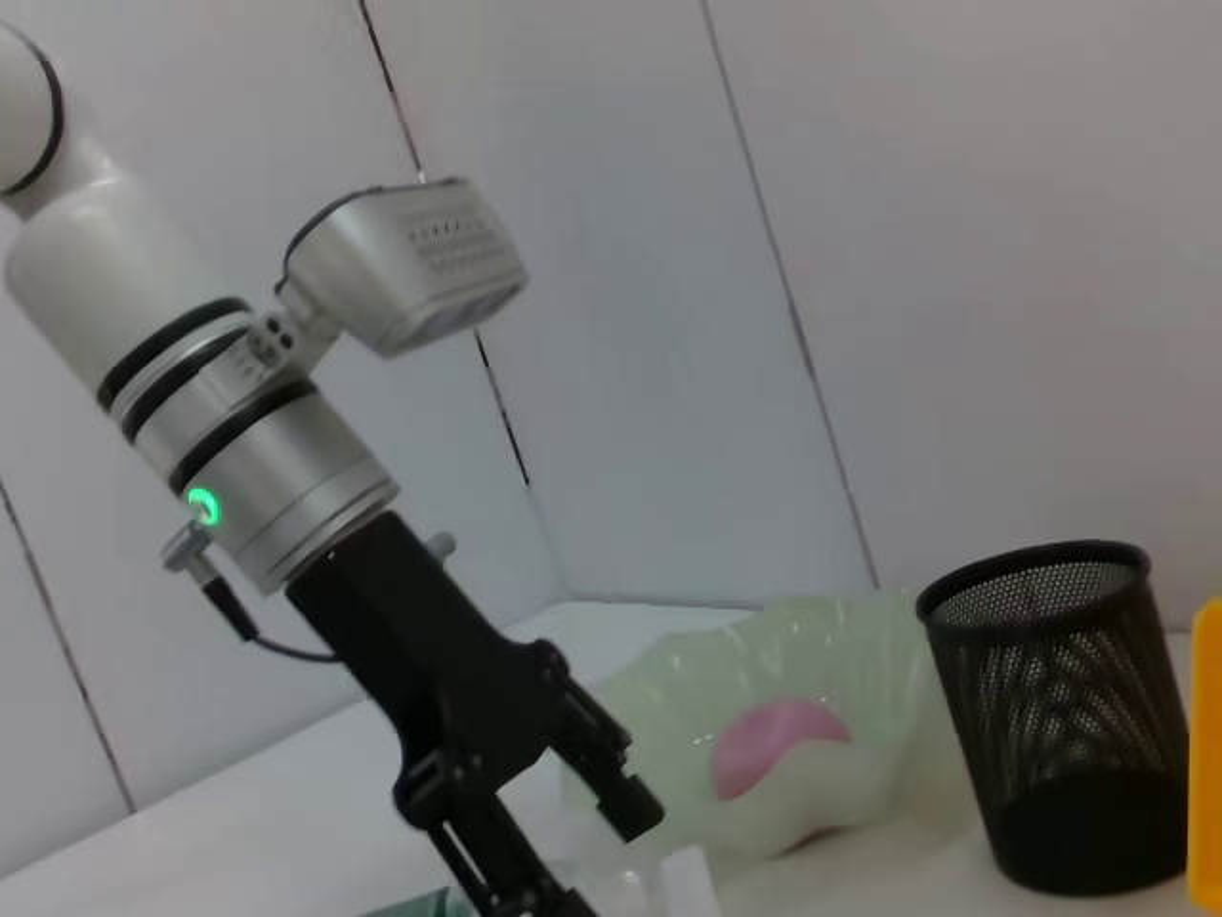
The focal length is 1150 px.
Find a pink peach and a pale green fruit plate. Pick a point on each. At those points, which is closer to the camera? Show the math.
Pink peach: pixel (781, 742), depth ≈ 51.5 cm
Pale green fruit plate: pixel (858, 661), depth ≈ 62.3 cm
Comparison: 51.5 < 62.3
Closer: pink peach
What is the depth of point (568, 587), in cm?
109.6
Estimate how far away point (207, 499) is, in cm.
38.6
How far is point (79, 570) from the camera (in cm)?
91.4
